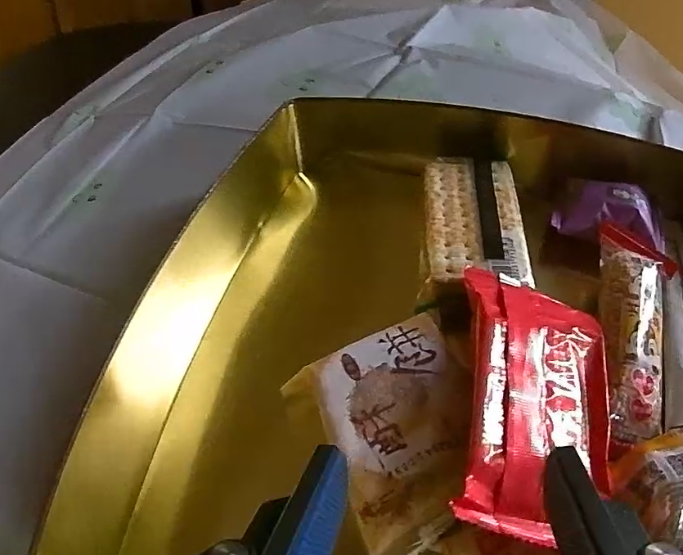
| lens-to-gold tin @ column 195, row 340 distance | 9 inches |
| the point at column 271, row 307 observed depth | 9 inches |
| the cracker pack @ column 469, row 226 depth | 9 inches |
| nearer item, the point at column 586, row 503 vs the red bar @ column 522, row 406 | The point at column 586, row 503 |
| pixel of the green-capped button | Not in view |
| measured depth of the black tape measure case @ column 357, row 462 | Can't see any black tape measure case |
